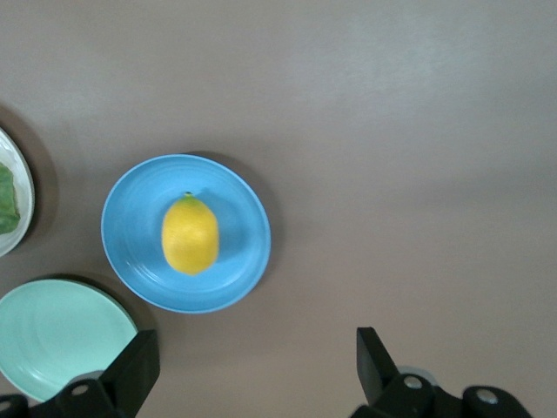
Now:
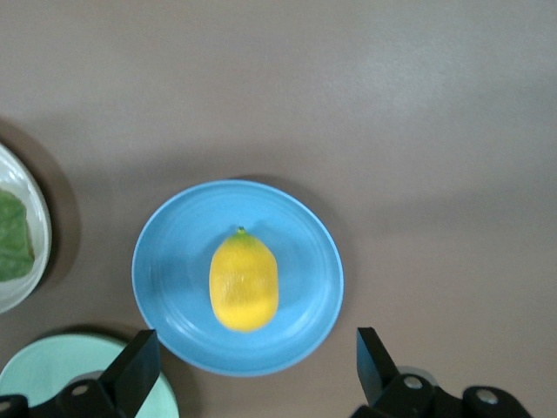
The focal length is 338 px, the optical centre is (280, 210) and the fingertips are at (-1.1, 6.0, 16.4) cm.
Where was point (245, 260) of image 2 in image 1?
[189, 216]
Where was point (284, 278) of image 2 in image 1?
[224, 234]
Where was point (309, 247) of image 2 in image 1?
[244, 211]
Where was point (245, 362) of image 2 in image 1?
[192, 302]
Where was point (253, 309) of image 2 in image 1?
[195, 255]
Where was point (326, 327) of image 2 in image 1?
[256, 276]
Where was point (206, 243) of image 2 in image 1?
[163, 205]
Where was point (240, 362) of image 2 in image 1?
[189, 302]
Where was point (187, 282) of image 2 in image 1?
[148, 238]
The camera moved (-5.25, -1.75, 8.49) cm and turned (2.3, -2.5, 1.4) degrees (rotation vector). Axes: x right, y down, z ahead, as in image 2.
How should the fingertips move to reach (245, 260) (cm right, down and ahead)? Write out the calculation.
Match in image 1: (189, 216)
Lens distortion: small
With the camera's turn undone = (189, 216) rotated by (-2.3, 2.5, -1.4) degrees = (205, 231)
Shift in x = 205 - 245 = -40 px
Pixels from centre = 205 - 280 = -75 px
Depth = (focal length * move right - pixels from centre * move ahead) / shift = (338 * (-5.25) - (-75) * 8.49) / (-40) = (-1774.5 - (-636.75)) / (-40) = -1137.75 / (-40) = 28.4 cm
Right of the camera = (x - centre x) * depth / focal length = (245 - 280) * 28.4 / 338 = -2.9 cm
Down from the camera = (y - centre y) * depth / focal length = (260 - 210) * 28.4 / 338 = 4.2 cm
From the fingertips = (right, down, depth) - fingertips = (-2.9, 4.2, 28.4) - (-1.1, 6.0, 16.4) = (-1.8, -1.8, 12.0) cm
Between the fingers? no
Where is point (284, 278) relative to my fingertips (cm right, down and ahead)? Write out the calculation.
Match in image 1: (224, 234)
Lens distortion: small
With the camera's turn undone = (224, 234) rotated by (-2.3, 2.5, -1.4) degrees = (240, 249)
Shift in x = 240 - 284 = -44 px
Pixels from centre = 240 - 280 = -40 px
Depth = (focal length * move right - pixels from centre * move ahead) / shift = (338 * (-5.25) - (-40) * 8.49) / (-44) = (-1774.5 - (-339.6)) / (-44) = -1434.9 / (-44) = 32.6 cm
Right of the camera = (x - centre x) * depth / focal length = (284 - 280) * 32.6 / 338 = 0.4 cm
Down from the camera = (y - centre y) * depth / focal length = (278 - 210) * 32.6 / 338 = 6.6 cm
From the fingertips = (right, down, depth) - fingertips = (0.4, 6.6, 32.6) - (-1.1, 6.0, 16.4) = (1.5, 0.6, 16.2) cm
Between the fingers? no
